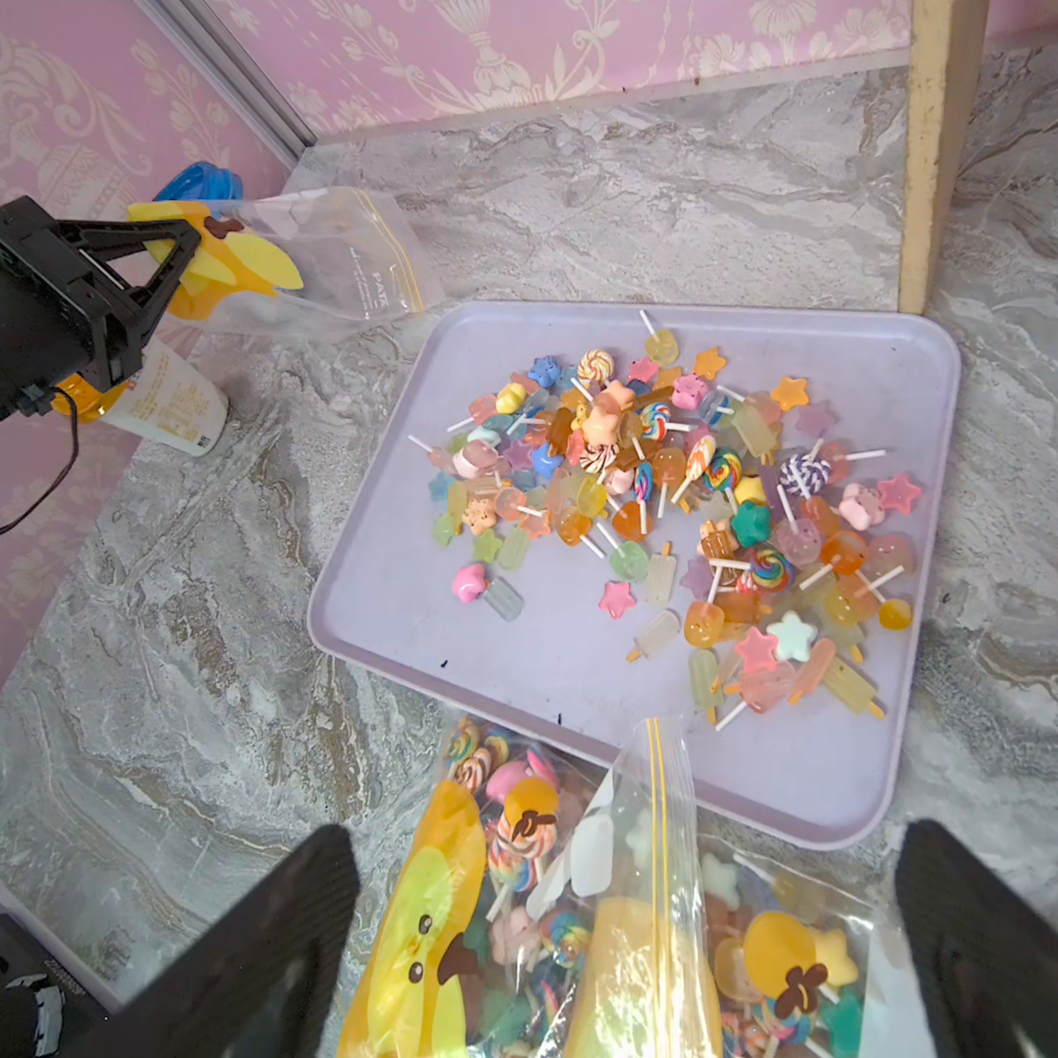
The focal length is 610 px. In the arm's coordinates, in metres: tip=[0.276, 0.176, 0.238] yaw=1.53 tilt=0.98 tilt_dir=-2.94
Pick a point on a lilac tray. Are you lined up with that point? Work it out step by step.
Lilac tray: pixel (795, 772)
Where the gripper would land if lowered straight down: (788, 853)
Gap right in the picture ≈ 0.008 m
Gap up in the picture ≈ 0.032 m
Picture right, in the arm's axes = (cos(yaw), sin(yaw)) = (cos(1.53), sin(1.53)) = (0.041, 0.999)
Picture up, in the arm's axes = (-sin(yaw), cos(yaw)) = (-0.999, 0.041)
Move = gap right * picture right + gap up * picture up = 0.008 * (0.041, 0.999) + 0.032 * (-0.999, 0.041) = (-0.032, 0.009) m
Goal = tip + move = (0.276, 0.176) + (-0.032, 0.009) = (0.244, 0.185) m
Distance to move = sqrt((-0.032)^2 + 0.009^2) = 0.033 m
Lined up (within 0.02 m)? 0.033 >= 0.02, so no
